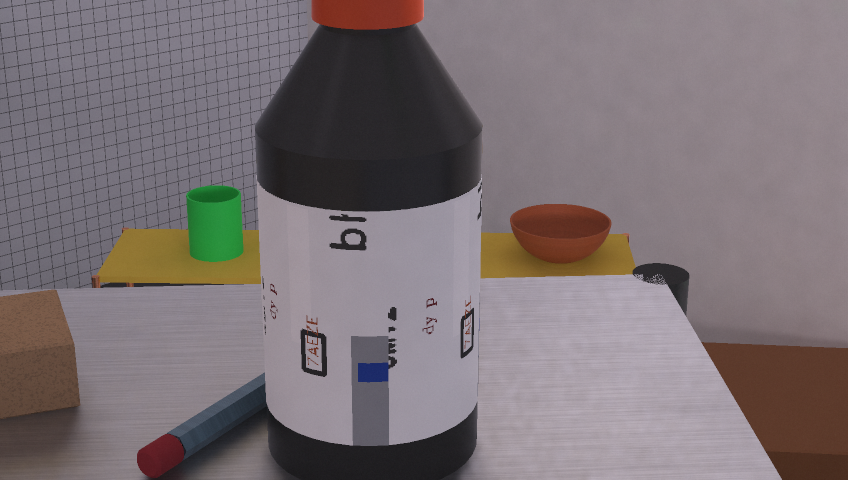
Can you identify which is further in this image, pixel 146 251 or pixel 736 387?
pixel 736 387

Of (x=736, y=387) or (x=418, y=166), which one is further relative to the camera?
(x=736, y=387)

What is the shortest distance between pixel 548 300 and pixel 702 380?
7.8cm

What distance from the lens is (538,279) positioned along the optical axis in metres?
0.535

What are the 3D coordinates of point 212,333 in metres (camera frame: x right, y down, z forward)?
(-0.074, 0.033, 0.489)

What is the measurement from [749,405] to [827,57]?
0.832m

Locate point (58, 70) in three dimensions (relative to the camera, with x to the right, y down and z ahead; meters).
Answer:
(-1.028, -0.477, 3.936)

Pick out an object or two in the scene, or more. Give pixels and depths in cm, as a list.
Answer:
- bottle (370, 252): 36.6 cm

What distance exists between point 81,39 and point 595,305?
3647 mm

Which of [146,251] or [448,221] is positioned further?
[146,251]

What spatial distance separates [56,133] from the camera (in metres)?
3.986

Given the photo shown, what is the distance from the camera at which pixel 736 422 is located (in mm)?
431

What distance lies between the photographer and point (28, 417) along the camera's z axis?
0.432m

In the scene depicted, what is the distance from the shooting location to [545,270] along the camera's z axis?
2.115 m

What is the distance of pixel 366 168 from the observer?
35.7 centimetres

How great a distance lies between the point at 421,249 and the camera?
1.212 ft

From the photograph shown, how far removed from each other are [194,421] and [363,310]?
7.4 centimetres

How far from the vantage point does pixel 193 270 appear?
6.926 feet
